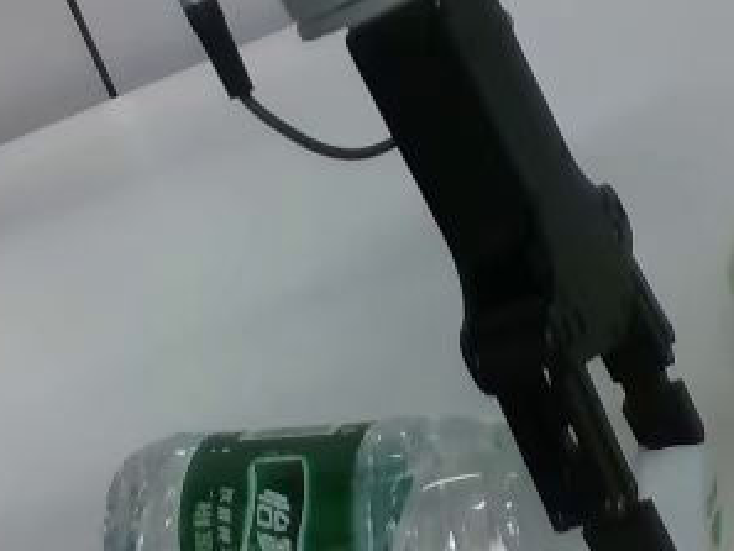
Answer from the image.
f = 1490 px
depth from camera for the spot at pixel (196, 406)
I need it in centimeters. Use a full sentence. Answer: Measured from the camera, the spot at pixel (196, 406) is 57.1 cm away.
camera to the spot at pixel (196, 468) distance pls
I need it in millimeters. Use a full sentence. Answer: The spot at pixel (196, 468) appears at a camera distance of 440 mm.
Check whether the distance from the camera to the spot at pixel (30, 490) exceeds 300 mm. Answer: yes
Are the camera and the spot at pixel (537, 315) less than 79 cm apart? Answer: yes
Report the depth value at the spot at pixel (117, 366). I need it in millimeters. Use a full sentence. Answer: The range from the camera to the spot at pixel (117, 366) is 611 mm.
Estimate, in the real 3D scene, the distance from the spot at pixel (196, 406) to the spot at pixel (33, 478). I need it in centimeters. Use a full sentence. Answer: The segment joining the spot at pixel (196, 406) and the spot at pixel (33, 478) has a length of 6.5 cm.
